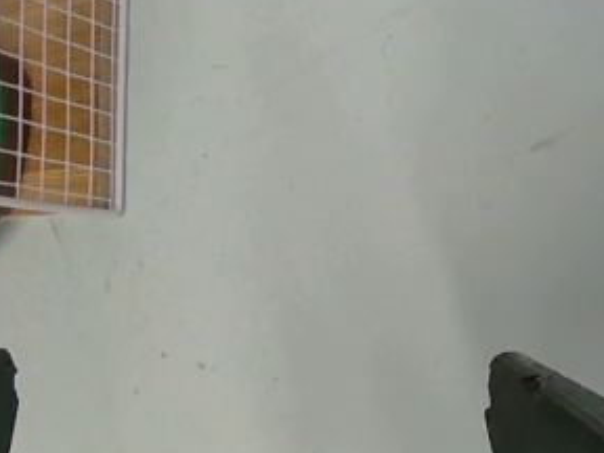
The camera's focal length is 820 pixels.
Seen from the camera, of the spot at [89, 256] and the spot at [489, 296] the further one is the spot at [89, 256].
The spot at [372, 261] appears at a camera distance of 30.2 cm.
The distance between the lens and the spot at [569, 166] is 26.9 cm.
